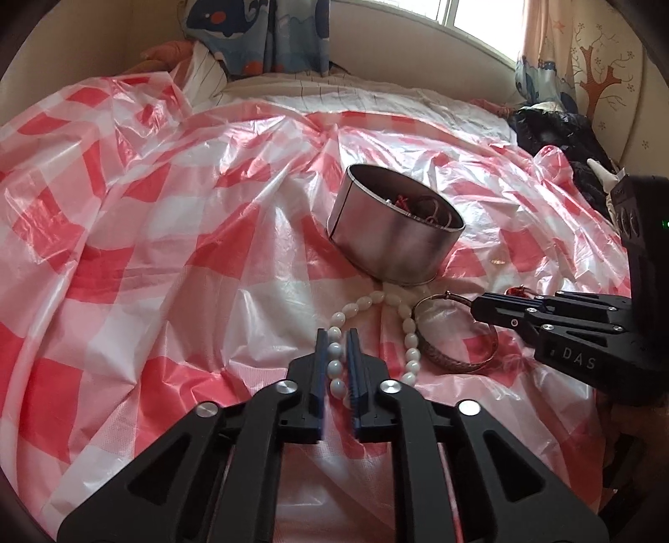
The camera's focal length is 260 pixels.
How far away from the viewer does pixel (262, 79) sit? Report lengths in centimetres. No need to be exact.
61 centimetres
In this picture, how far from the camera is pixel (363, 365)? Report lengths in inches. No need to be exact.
4 inches
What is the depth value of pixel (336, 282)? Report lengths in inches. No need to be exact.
6 inches
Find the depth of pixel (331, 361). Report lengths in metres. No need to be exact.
0.12 metres
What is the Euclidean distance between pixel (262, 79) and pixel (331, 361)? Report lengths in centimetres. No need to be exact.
84 centimetres
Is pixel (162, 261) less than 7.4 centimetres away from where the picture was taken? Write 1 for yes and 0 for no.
0
